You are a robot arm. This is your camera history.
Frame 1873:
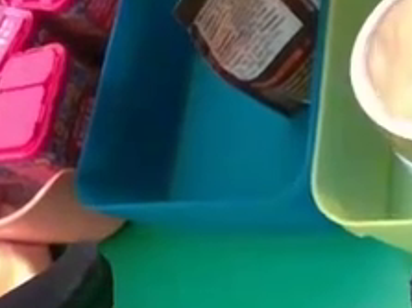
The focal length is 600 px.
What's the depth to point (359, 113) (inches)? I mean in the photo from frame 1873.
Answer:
Approximately 10.3 inches
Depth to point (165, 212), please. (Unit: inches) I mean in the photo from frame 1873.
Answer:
Approximately 10.4 inches
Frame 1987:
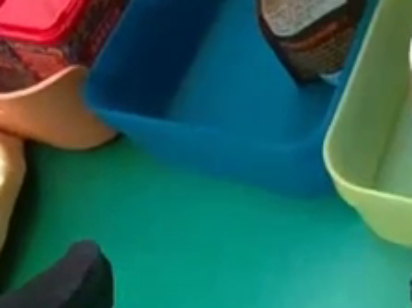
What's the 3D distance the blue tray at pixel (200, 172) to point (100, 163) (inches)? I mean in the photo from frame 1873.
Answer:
Approximately 2.5 inches
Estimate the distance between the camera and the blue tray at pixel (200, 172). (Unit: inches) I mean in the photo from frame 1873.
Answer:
Approximately 13.5 inches
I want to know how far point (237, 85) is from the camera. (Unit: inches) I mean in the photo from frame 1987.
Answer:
Approximately 13.8 inches
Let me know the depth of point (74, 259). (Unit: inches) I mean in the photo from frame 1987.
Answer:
Approximately 3.8 inches
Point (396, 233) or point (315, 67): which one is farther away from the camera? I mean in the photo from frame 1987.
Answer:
Point (315, 67)
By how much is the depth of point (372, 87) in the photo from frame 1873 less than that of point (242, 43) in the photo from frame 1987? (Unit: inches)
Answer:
7.5 inches
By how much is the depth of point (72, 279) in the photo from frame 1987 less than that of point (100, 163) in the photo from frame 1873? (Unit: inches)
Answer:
8.7 inches
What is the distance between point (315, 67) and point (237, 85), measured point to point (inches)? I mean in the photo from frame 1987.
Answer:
Approximately 2.2 inches
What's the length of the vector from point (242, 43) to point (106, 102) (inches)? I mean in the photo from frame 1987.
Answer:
Approximately 4.0 inches
